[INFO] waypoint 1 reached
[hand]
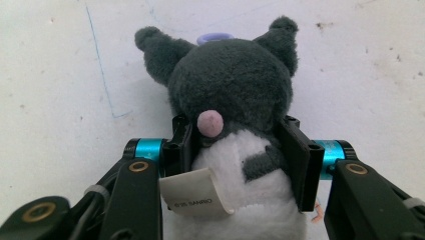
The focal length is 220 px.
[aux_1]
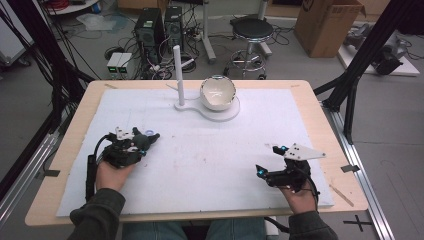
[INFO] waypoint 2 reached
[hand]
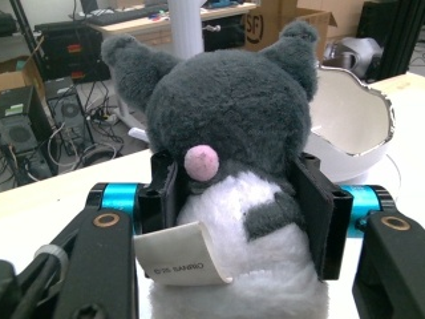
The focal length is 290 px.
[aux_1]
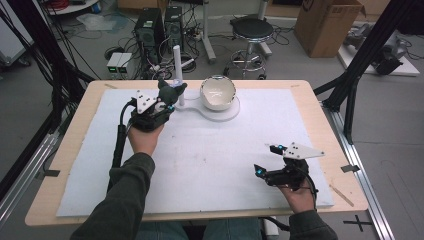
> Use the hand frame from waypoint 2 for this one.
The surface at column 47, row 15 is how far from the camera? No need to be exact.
244cm.
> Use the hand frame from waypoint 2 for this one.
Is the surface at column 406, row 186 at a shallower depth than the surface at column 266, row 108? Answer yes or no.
no
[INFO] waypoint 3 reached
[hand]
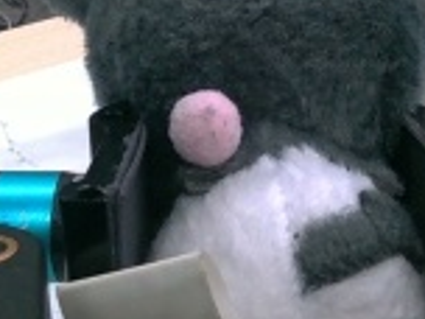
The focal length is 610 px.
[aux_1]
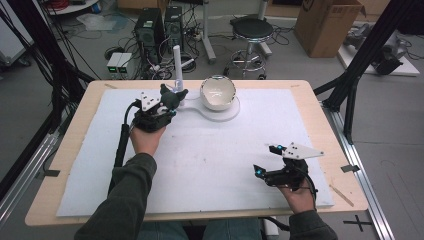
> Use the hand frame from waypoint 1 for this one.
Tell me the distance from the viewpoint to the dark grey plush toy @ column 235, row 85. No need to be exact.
Estimated at 8cm.
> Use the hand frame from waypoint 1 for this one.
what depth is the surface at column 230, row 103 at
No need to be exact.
The camera is 8cm from the surface at column 230, row 103.
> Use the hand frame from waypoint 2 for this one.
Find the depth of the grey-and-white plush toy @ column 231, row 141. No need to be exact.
Around 8cm.
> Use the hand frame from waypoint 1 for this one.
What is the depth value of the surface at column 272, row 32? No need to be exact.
The depth is 11cm.
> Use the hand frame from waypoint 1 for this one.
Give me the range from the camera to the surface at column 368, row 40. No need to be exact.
Roughly 16cm.
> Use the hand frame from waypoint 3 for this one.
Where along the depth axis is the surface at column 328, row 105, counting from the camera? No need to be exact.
Around 8cm.
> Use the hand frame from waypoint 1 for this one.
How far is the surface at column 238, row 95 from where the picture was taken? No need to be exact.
That's 8cm.
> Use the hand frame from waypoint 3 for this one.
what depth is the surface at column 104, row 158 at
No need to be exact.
Somewhere near 8cm.
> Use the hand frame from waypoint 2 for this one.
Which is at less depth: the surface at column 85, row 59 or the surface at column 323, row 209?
The closer one is the surface at column 323, row 209.
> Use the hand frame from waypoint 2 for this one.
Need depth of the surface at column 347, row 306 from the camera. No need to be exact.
21cm or so.
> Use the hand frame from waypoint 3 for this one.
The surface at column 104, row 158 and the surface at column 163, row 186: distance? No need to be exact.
Best guess: 1cm.
